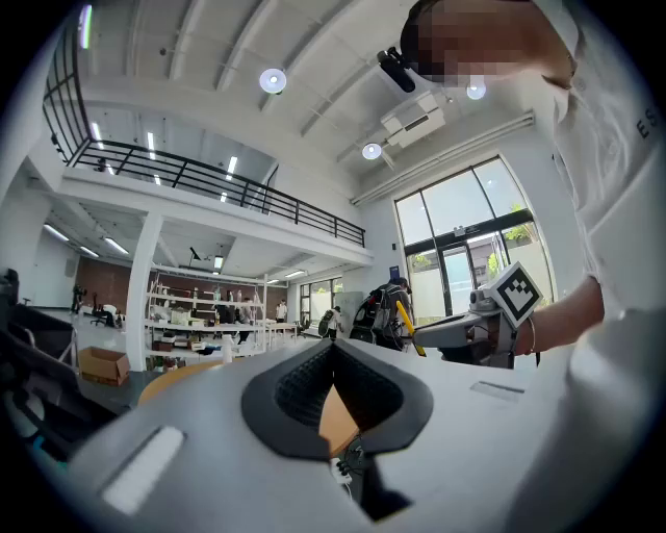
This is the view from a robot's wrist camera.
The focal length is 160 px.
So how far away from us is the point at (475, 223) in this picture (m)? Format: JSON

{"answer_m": 3.15}

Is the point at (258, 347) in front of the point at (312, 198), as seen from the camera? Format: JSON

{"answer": true}

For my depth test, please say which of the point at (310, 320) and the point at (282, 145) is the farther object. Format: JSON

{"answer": "point at (310, 320)"}

